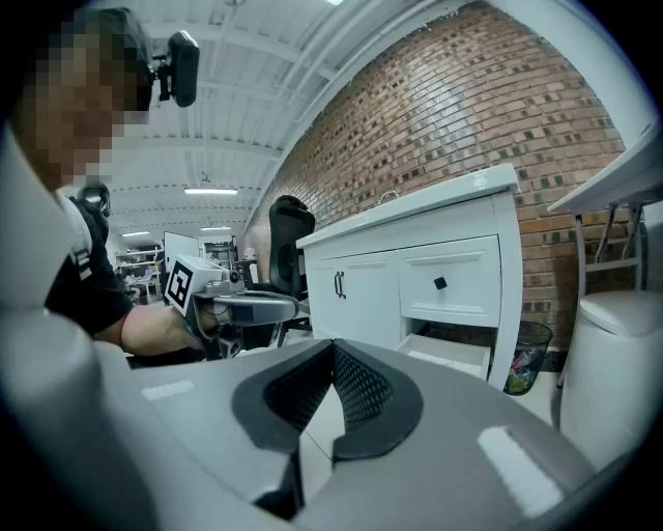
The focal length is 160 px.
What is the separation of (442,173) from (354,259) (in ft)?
2.20

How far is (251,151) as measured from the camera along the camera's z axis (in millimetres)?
2150

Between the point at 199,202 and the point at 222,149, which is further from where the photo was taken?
the point at 199,202

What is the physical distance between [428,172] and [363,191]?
0.50 m

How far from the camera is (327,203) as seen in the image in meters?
1.48

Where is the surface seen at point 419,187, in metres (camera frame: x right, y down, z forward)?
(0.496, -0.437, 0.779)

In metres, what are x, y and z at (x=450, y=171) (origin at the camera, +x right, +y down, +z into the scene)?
(0.606, -0.473, 0.625)

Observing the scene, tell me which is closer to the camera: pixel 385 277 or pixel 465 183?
pixel 465 183

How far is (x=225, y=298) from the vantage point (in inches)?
6.73

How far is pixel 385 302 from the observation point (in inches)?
21.19

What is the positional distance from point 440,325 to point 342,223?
2.616 ft

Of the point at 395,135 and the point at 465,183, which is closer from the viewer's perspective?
the point at 465,183

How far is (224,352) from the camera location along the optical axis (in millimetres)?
172

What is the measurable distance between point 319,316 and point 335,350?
0.88 meters

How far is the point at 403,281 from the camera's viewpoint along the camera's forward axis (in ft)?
1.56

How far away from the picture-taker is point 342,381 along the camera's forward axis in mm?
84

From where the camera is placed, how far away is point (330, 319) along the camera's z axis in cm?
82.9

